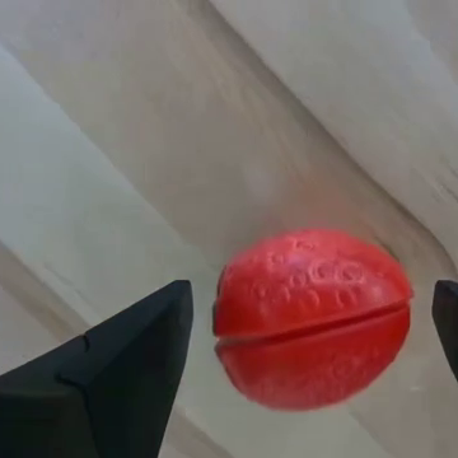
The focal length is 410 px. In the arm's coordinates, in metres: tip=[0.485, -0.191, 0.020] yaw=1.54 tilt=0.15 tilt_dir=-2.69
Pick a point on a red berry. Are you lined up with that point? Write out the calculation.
Red berry: at (313, 316)
Spot straight below the gripper: (325, 298)
Offset right in the image ≈ -0.003 m
Offset up in the image ≈ 0.004 m
Image right, in the arm's axes = (cos(yaw), sin(yaw)) = (cos(1.54), sin(1.54)) = (0.031, 1.000)
Image up, in the arm's axes = (-sin(yaw), cos(yaw)) = (-1.000, 0.031)
Move = offset right · image right + offset up · image up = -0.003 · (0.031, 1.000) + 0.004 · (-1.000, 0.031) = (-0.004, -0.003) m
Goal = tip + move = (0.485, -0.191) + (-0.004, -0.003) = (0.481, -0.194) m
Length of the move = √((-0.004)² + (-0.003)²) = 0.005 m
Lined up (within 0.02 m)? 0.005 < 0.02, so yes
